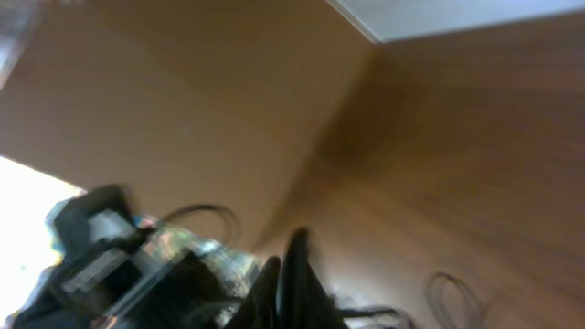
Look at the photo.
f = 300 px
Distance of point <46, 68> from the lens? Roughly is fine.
About 708 mm
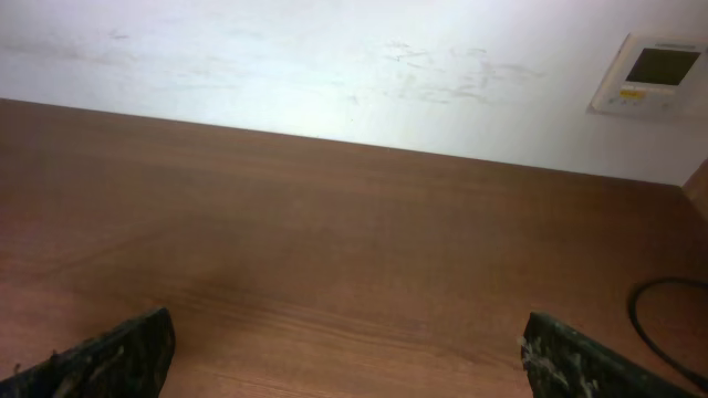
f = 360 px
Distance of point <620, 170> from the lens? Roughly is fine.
About 699 mm
